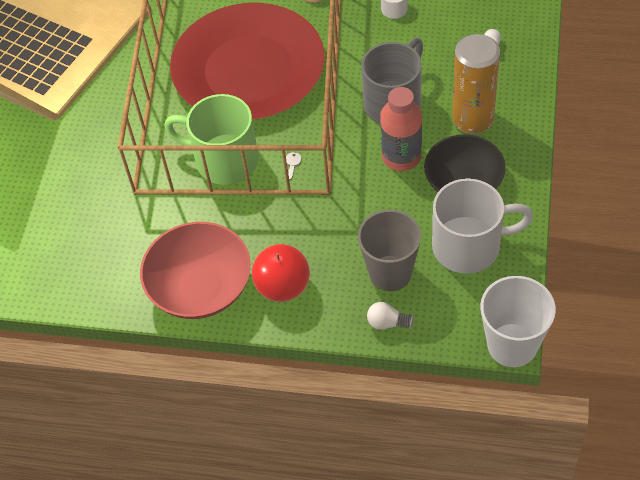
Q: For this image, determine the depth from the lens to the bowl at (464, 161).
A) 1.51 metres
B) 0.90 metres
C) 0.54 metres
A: A
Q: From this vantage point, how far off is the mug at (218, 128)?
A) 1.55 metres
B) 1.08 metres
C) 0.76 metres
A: A
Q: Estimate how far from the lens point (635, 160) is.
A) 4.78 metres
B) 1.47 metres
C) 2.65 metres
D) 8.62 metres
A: C
